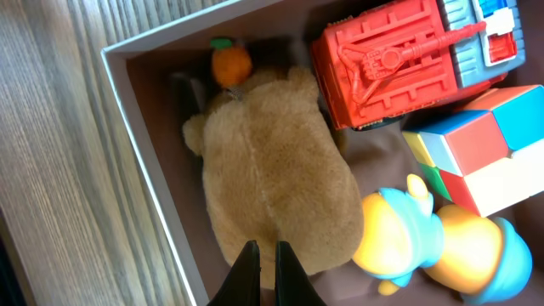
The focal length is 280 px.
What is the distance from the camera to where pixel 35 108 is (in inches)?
7.81

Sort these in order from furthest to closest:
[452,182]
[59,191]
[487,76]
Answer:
1. [59,191]
2. [452,182]
3. [487,76]

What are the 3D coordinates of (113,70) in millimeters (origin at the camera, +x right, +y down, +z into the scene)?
(-58, -30, 101)

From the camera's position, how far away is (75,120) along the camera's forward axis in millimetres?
198

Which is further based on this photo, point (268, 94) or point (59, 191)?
point (59, 191)

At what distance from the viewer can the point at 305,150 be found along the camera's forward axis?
118 mm

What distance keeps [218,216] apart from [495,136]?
0.451 ft

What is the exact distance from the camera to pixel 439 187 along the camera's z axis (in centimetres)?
17.3

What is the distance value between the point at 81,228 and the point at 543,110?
0.297 m

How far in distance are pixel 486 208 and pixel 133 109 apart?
17.3 cm

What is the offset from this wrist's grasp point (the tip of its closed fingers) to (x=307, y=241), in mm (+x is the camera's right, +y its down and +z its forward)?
(16, 4, 23)

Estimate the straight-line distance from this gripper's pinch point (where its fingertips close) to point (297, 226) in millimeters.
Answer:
24

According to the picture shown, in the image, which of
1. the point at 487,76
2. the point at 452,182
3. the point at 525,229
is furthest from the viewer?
the point at 525,229

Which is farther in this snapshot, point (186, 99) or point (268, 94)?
point (186, 99)

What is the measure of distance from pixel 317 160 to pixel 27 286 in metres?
0.261

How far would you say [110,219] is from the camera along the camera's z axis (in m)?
0.209

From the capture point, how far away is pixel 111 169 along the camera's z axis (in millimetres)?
202

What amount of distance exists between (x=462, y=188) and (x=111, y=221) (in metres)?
0.233

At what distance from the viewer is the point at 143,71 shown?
0.124 metres

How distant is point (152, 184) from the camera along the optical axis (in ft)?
0.348

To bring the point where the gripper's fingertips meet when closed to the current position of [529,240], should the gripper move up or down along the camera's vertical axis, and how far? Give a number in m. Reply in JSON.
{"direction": "down", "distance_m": 0.020}

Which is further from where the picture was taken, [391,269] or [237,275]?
[391,269]

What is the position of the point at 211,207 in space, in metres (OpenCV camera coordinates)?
(-0.026, 0.025, 0.124)

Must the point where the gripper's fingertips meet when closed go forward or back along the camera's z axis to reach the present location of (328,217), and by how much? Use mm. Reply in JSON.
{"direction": "forward", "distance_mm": 23}

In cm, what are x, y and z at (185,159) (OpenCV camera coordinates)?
(-4.3, 0.4, 14.1)

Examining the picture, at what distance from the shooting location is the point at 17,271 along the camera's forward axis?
21.9 centimetres

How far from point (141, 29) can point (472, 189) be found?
0.220 m
